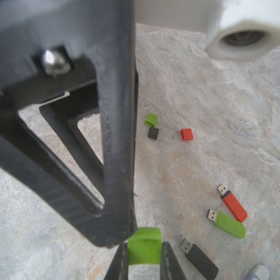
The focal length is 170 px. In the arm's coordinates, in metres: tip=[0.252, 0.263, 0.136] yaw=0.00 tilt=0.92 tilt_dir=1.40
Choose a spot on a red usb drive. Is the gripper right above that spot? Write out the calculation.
Red usb drive: pixel (234, 206)
Where the gripper would land: (144, 250)
Offset right in the image: about 0.156 m
Offset up in the image: about 0.045 m
Image right, in the arm's axes = (cos(yaw), sin(yaw)) = (cos(0.00), sin(0.00)) = (1.000, 0.000)
Image up, in the arm's axes = (-sin(yaw), cos(yaw)) = (0.000, 1.000)
Move = offset right * image right + offset up * image up = 0.156 * (1.000, 0.000) + 0.045 * (0.000, 1.000) = (0.156, 0.045) m
New position = tip + move = (0.252, 0.263) + (0.156, 0.045) = (0.408, 0.308) m
Length of the move = sqrt(0.156^2 + 0.045^2) = 0.162 m
Lined up (within 0.02 m)? 0.162 >= 0.02, so no
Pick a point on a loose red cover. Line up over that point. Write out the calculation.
Loose red cover: pixel (186, 134)
Where the gripper would land: (144, 250)
Offset right in the image: about 0.093 m
Offset up in the image: about 0.148 m
Image right, in the arm's axes = (cos(yaw), sin(yaw)) = (cos(0.00), sin(0.00)) = (1.000, 0.000)
Image up, in the arm's axes = (-sin(yaw), cos(yaw)) = (0.000, 1.000)
Move = offset right * image right + offset up * image up = 0.093 * (1.000, 0.000) + 0.148 * (0.000, 1.000) = (0.093, 0.148) m
New position = tip + move = (0.252, 0.263) + (0.093, 0.148) = (0.345, 0.411) m
Length of the move = sqrt(0.093^2 + 0.148^2) = 0.175 m
Lined up before the move (within 0.02 m)? 0.175 >= 0.02, so no
